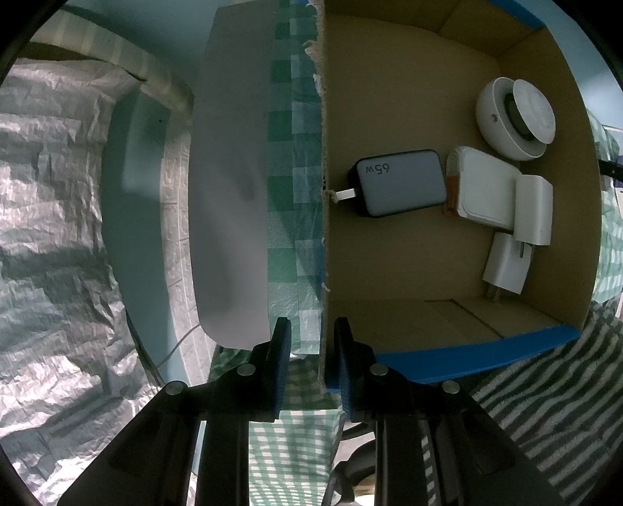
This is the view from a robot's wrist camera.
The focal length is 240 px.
<question>Distance of the spot at pixel (303, 289) from the lens?
A. 9.5 cm
B. 20.1 cm
C. 4.5 cm</question>
<answer>B</answer>
<question>Distance of the spot at pixel (376, 162) from the lens?
A. 2.1 cm
B. 7.5 cm
C. 4.0 cm
D. 14.2 cm</question>
<answer>D</answer>
<question>Distance of the spot at pixel (394, 143) from the lens?
A. 17.3 cm
B. 78.5 cm
C. 36.8 cm
D. 167.2 cm</question>
<answer>A</answer>
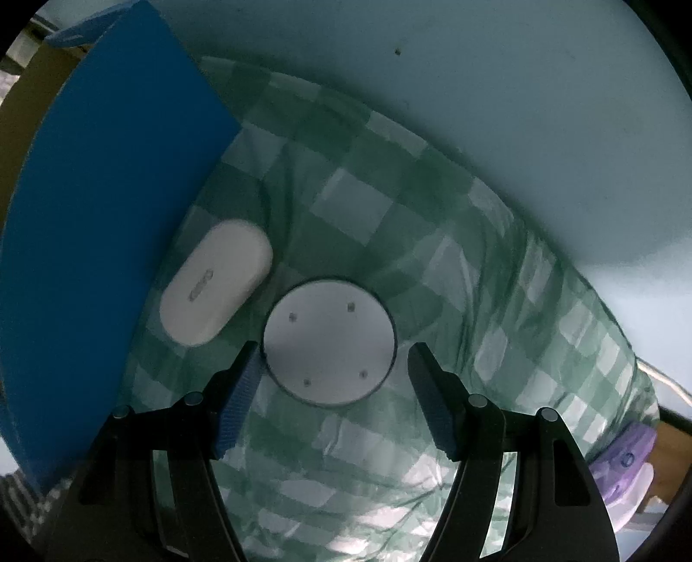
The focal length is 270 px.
<question>Distance of the spot at pixel (409, 303) from the lens?
A. 100.4 cm
B. 13.9 cm
C. 51.9 cm
D. 26.9 cm</question>
<answer>B</answer>
<question>Distance of the spot at pixel (155, 359) from the lens?
A. 7.1 cm
B. 28.8 cm
C. 3.5 cm
D. 14.3 cm</question>
<answer>D</answer>
<question>Distance of the spot at pixel (345, 425) from the lens?
A. 9.3 cm
B. 14.2 cm</question>
<answer>B</answer>
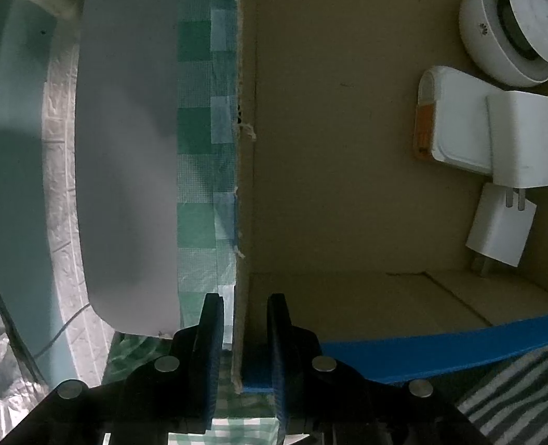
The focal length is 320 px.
<question>Distance of the spot at pixel (394, 238) from the lens?
A. 33.1 cm
B. 53.6 cm
C. 87.0 cm
D. 20.4 cm</question>
<answer>D</answer>
<question>Distance of the spot at pixel (323, 232) from the lens?
A. 19.9 cm
B. 13.8 cm</question>
<answer>A</answer>
<question>Distance of the spot at pixel (66, 100) from the lens?
A. 47.1 cm
B. 27.3 cm
C. 81.4 cm
D. 15.8 cm</question>
<answer>A</answer>
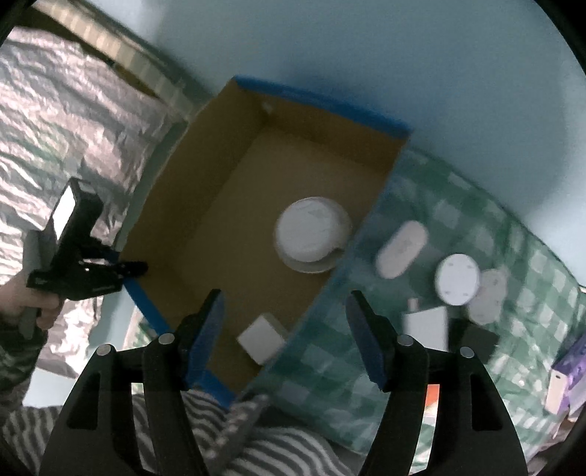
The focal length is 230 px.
<question>Distance of the spot at pixel (258, 270) from the lens?
A. 29.6 cm
B. 20.9 cm</question>
<answer>A</answer>
<question>Distance of the spot at pixel (293, 43) from the lens?
A. 36.4 cm
B. 19.5 cm</question>
<answer>B</answer>
<question>Distance of the spot at pixel (311, 174) from the lens?
A. 44.0 cm
B. 29.8 cm
C. 20.2 cm</question>
<answer>B</answer>
